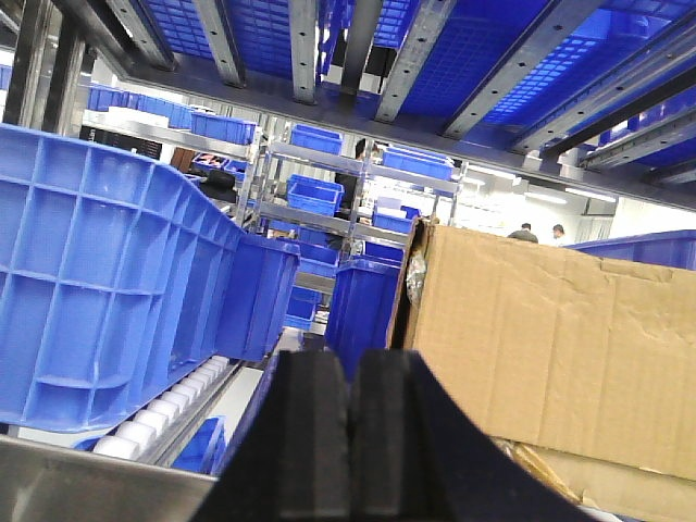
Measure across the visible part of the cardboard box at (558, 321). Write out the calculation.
True size ≈ 15.7 cm
Endpoints: (536, 447), (572, 251)
Size in pixels = √((572 - 536)² + (447 - 251)²) = 199 px
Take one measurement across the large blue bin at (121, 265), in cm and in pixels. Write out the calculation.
True size ≈ 17.6 cm
Endpoints: (121, 150), (121, 421)
Size in pixels = 421 - 150 = 271 px
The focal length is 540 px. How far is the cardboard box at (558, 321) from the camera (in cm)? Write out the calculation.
Depth = focal length · true size / size in pixels = 540 · 15.7 / 199 = 42.6 cm
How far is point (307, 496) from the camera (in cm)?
7.1
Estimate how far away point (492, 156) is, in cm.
120.1
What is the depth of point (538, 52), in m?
0.759
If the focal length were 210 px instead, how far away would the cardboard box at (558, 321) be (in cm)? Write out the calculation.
Depth = focal length · true size / size in pixels = 210 · 15.7 / 199 = 16.6 cm
